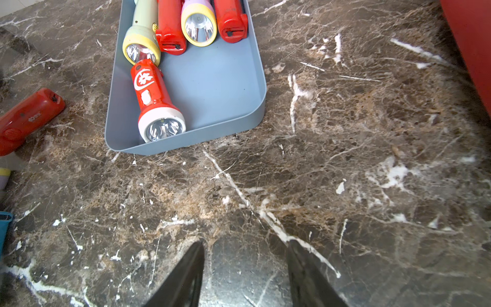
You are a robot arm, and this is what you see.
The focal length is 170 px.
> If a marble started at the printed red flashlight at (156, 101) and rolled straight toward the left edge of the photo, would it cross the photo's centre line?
no
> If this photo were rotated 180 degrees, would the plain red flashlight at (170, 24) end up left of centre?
no
